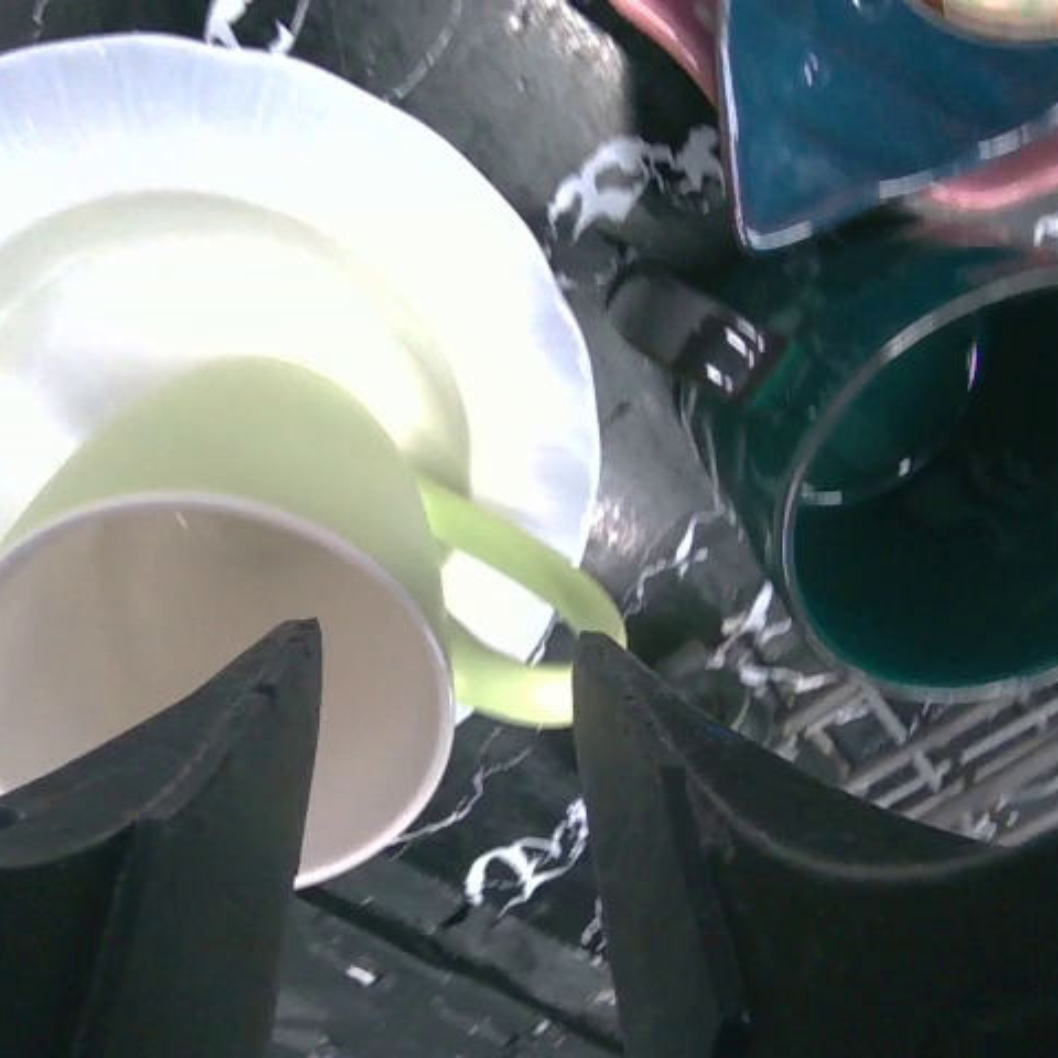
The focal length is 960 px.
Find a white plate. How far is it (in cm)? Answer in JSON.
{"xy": [146, 203], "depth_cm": 19.4}
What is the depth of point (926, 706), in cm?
30.4
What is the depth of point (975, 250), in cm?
16.8
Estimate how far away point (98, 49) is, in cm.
17.0
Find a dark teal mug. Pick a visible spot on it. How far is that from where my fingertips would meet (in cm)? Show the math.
Where the fingertips would meet: pixel (441, 652), depth ~ 14.9 cm
Dark teal mug: pixel (970, 406), depth ~ 24.0 cm
Forward = object depth - fingertip depth = 24.0 - 14.9 = 9.1 cm
Right of the fingertips ~ 13.3 cm
Down from the fingertips ~ -5.1 cm
Total distance = sqrt(forward**2 + right**2 + down**2) = sqrt(9.1**2 + 13.3**2 + (-5.1)**2) = 16.9 cm
